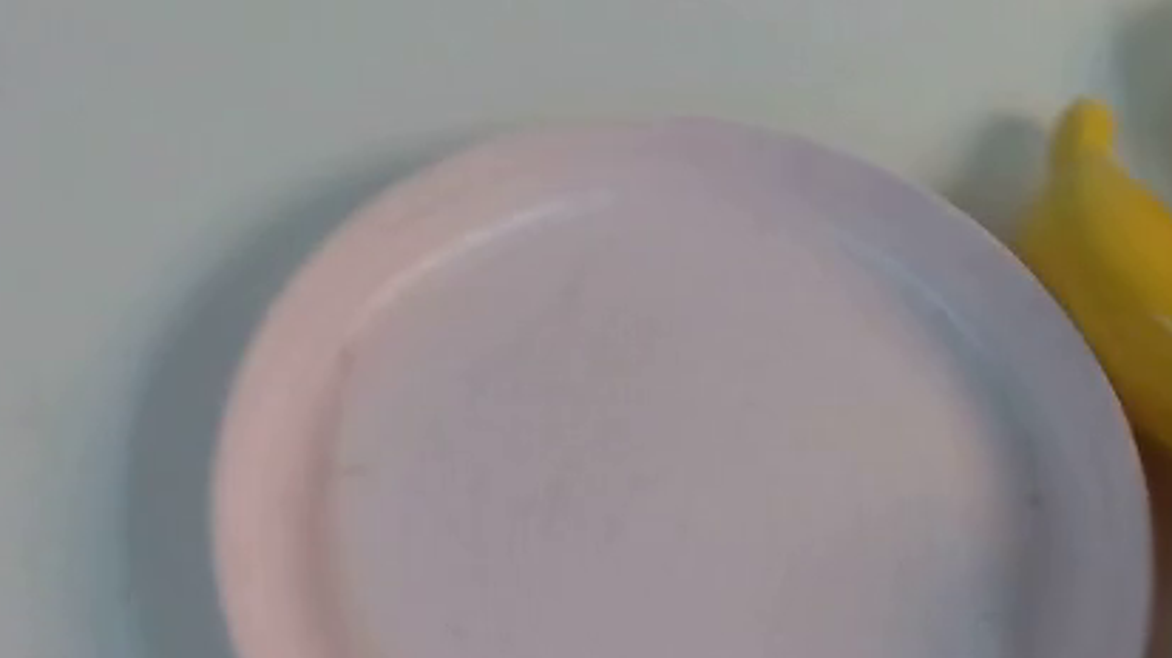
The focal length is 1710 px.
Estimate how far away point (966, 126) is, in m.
0.404
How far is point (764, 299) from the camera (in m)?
0.371
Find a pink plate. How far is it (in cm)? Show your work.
Position in the image: (685, 503)
Edges: (220, 578), (1145, 505)
Size in pixels = √((1145 - 220)² + (578 - 505)²) = 928 px
Actual size ≈ 18.5 cm
Distance from the camera = focal length · actual size / size in pixels = 1710 · 18.5 / 928 = 34.1 cm
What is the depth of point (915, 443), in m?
0.360
